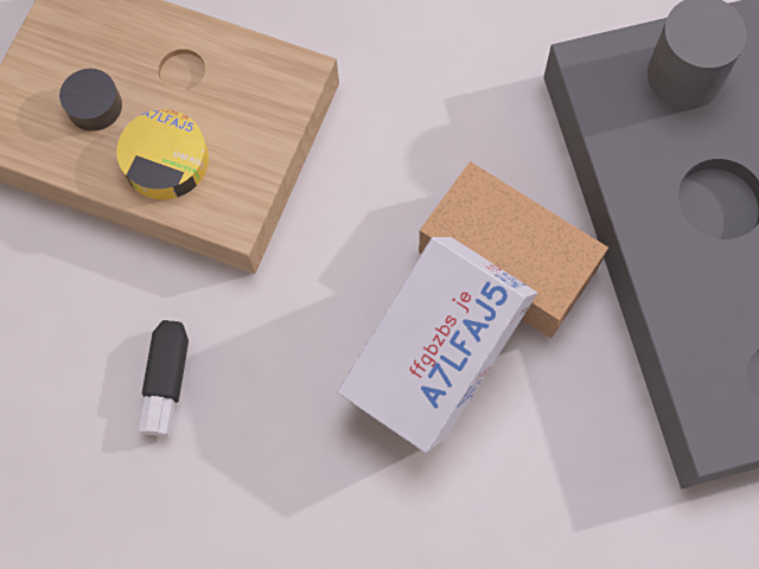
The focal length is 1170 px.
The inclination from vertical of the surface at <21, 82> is 90°.
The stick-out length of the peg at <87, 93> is 1.2 centimetres.
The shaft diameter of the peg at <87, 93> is 2.4 centimetres.
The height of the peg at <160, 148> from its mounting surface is 1.2 centimetres.
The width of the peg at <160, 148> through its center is 3.7 centimetres.
